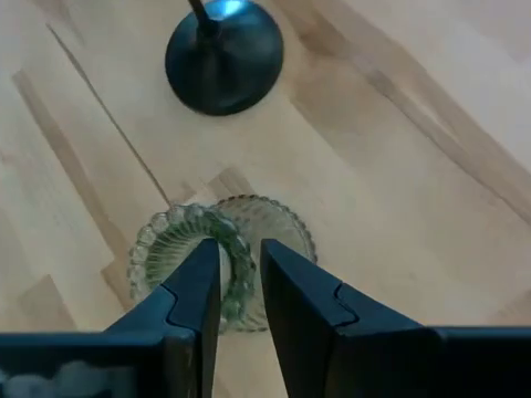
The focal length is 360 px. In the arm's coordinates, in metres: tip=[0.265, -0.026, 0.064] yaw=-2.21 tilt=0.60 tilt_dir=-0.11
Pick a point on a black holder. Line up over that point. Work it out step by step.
Black holder: at (226, 44)
Where the gripper would land: (251, 257)
Gap right in the picture ≈ -0.023 m
Gap up in the picture ≈ 0.109 m
Picture right, in the arm's axes = (cos(yaw), sin(yaw)) = (cos(-2.21), sin(-2.21)) = (-0.597, -0.803)
Picture up, in the arm's axes = (-sin(yaw), cos(yaw)) = (0.803, -0.597)
Move = gap right · picture right + gap up · picture up = -0.023 · (-0.597, -0.803) + 0.109 · (0.803, -0.597) = (0.101, -0.047) m
Goal = tip + move = (0.265, -0.026) + (0.101, -0.047) = (0.366, -0.073) m
Length of the move = √(0.101² + (-0.047)²) = 0.111 m
Lined up before moving (within 0.02 m)? 0.111 ≥ 0.02, so no
